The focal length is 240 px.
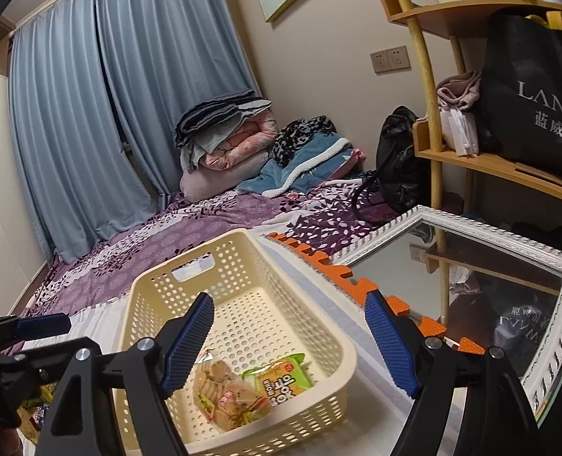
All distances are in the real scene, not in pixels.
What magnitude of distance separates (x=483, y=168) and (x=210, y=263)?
51.1 centimetres

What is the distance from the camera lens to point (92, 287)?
777 mm

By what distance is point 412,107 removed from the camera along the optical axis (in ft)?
2.231

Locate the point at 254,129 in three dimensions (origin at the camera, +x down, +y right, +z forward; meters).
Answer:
(-0.548, -0.152, 1.265)

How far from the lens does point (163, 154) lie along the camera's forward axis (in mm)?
1413

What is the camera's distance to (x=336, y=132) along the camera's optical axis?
1.129 m

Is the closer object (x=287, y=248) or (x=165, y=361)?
(x=165, y=361)

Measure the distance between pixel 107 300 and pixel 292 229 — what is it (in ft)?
2.306

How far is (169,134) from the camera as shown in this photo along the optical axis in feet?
4.680

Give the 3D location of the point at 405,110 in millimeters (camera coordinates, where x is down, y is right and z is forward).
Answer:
(-351, 364, 582)

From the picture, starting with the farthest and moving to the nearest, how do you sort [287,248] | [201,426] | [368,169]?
[368,169]
[287,248]
[201,426]

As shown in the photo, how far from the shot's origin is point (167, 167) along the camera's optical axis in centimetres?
145.2

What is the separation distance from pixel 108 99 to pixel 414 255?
5.565 feet

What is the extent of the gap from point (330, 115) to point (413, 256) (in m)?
0.967

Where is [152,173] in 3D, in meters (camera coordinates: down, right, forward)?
(-0.344, -0.811, 1.345)

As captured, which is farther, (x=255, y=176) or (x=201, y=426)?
(x=255, y=176)

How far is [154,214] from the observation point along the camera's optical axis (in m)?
1.392

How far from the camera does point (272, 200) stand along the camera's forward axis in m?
1.032

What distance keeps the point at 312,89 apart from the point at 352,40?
40.7 cm

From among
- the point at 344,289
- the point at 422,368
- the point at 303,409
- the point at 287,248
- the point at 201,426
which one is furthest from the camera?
the point at 287,248

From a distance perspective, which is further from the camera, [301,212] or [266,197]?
[266,197]

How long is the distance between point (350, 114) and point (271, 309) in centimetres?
96.7

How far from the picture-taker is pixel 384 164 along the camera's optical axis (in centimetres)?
65.3
